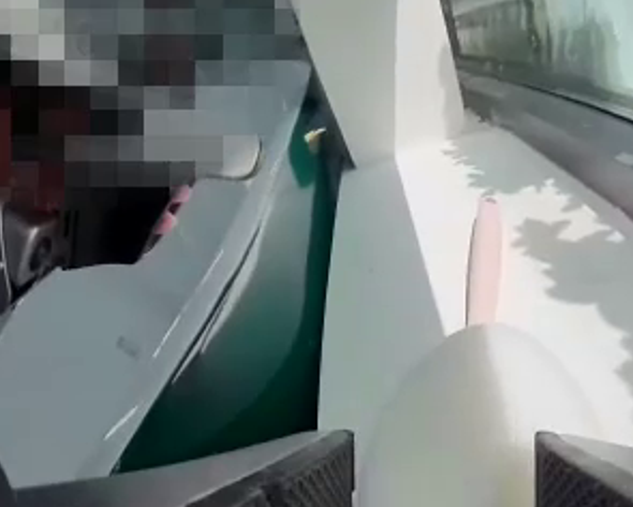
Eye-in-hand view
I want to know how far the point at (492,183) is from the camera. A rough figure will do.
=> 13 in.
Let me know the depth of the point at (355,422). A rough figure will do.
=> 7 in.
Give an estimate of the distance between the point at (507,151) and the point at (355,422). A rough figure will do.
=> 16 in.
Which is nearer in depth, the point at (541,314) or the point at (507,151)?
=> The point at (541,314).
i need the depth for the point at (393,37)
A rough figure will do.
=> 17 in.
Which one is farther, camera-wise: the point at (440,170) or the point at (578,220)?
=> The point at (440,170).
